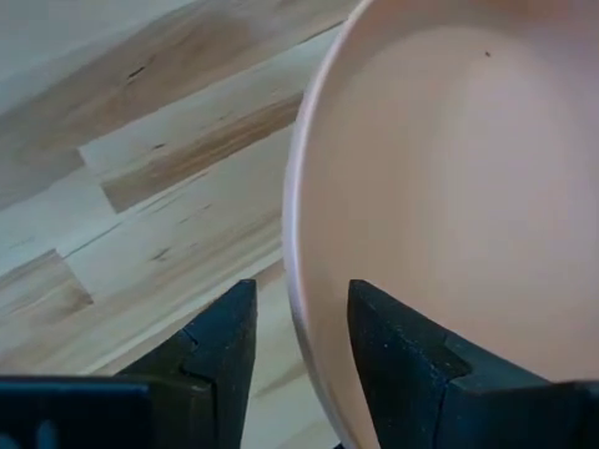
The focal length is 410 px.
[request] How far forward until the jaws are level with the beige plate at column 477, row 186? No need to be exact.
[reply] Ignoring sideways offset, the beige plate at column 477, row 186 is ahead of the fingertips along the gripper's axis by 6 centimeters.
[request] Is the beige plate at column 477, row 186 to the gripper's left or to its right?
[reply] To grasp the beige plate at column 477, row 186, the jaws have to slide right.
